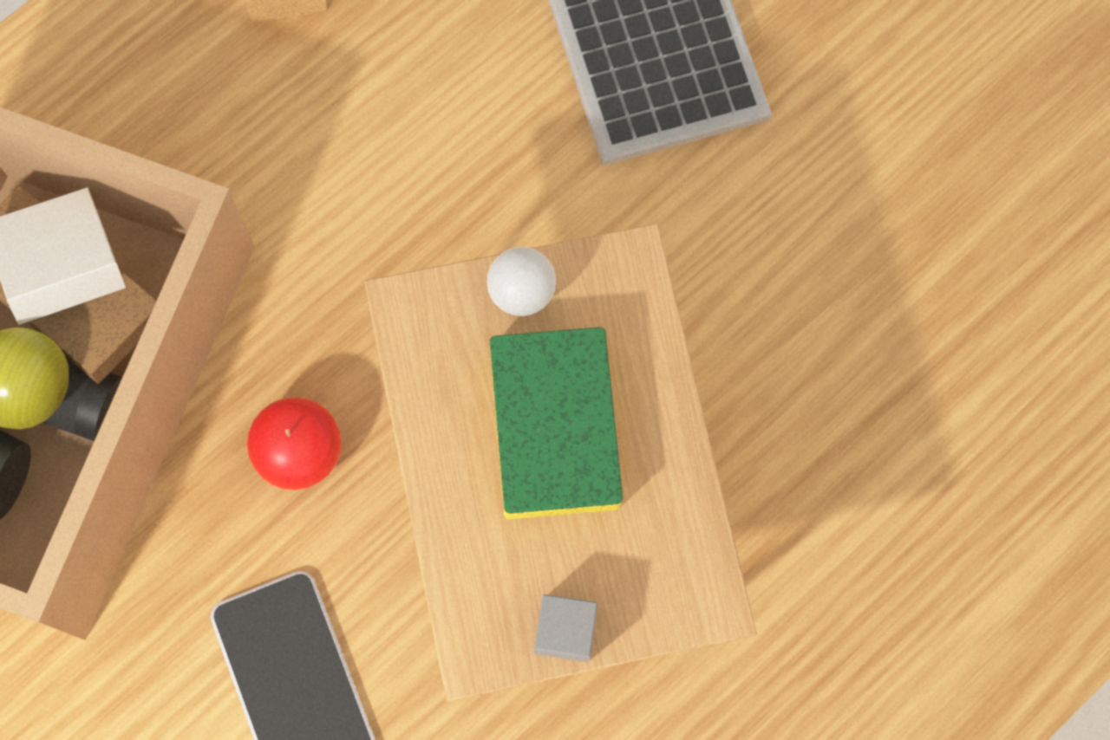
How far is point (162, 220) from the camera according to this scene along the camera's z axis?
1196 millimetres

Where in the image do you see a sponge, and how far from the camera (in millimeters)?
(555,423), 1031 millimeters

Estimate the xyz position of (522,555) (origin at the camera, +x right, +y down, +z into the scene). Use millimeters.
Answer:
(-20, 113, 1037)

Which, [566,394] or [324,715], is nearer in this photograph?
[566,394]

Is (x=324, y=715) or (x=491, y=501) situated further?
(x=324, y=715)

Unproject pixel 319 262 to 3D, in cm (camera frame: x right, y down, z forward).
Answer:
(-17.0, -7.8, 122.8)

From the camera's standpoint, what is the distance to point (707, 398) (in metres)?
1.211

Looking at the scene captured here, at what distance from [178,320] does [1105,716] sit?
1.201 metres

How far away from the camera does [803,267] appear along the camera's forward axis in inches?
48.70

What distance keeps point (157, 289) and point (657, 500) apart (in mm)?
409

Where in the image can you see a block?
[565, 628]

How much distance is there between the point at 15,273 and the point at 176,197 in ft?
0.375

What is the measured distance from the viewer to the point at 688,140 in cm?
125.3

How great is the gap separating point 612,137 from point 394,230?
0.173 meters

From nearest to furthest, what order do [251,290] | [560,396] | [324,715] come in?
[560,396] < [324,715] < [251,290]

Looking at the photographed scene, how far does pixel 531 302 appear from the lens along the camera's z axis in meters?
1.042

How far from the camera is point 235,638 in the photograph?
1152mm

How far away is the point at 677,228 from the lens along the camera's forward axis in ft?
4.073

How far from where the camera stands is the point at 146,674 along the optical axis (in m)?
1.152
